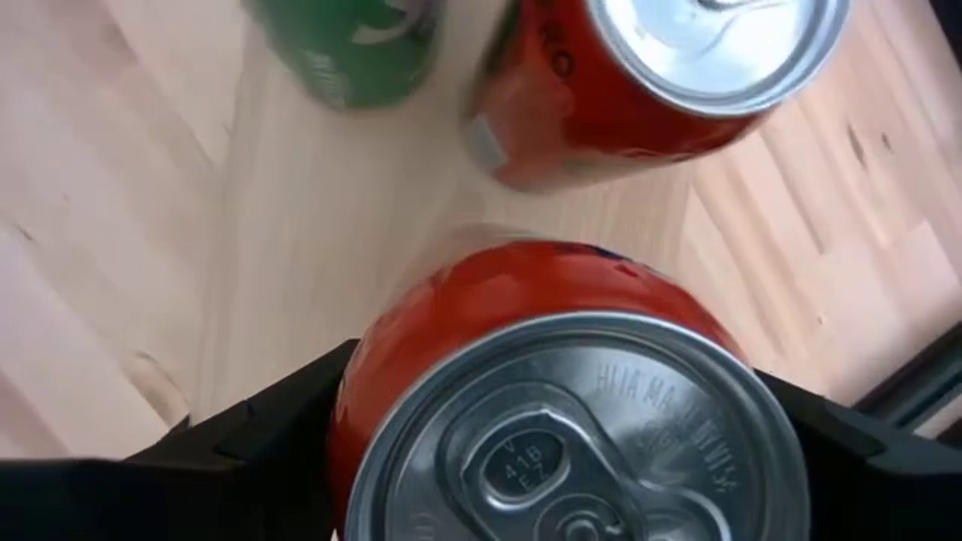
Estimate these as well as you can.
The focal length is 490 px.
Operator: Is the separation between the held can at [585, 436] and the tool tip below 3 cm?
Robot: no
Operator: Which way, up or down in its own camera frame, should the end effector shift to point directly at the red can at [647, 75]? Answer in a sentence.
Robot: Head up to aim at the red can at [647, 75].
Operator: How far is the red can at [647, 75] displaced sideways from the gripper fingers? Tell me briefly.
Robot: Estimate: 2.0 cm right.
